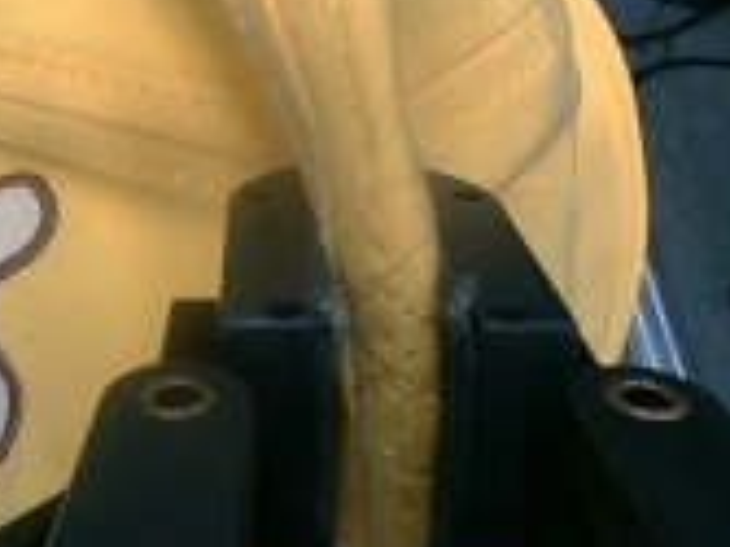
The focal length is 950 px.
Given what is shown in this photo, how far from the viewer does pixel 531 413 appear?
81mm

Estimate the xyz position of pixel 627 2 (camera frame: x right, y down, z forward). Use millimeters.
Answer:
(434, -454, 1612)

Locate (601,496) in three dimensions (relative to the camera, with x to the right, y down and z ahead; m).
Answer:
(0.016, 0.015, 0.070)

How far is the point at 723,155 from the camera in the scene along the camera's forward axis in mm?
1599

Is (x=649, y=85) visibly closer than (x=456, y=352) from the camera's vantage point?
No

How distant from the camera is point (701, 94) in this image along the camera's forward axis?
1622 millimetres

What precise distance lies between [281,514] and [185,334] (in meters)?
0.018

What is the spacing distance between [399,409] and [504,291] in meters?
0.015

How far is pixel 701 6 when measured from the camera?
1.695m

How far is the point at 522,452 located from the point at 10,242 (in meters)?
0.077

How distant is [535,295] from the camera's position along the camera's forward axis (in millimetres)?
84

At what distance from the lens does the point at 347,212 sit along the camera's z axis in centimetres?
8.8

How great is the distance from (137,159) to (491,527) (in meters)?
0.066

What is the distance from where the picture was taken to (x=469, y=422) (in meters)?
0.081

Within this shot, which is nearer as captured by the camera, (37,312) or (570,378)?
(570,378)

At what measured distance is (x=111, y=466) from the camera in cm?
6.4

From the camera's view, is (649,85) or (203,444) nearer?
(203,444)
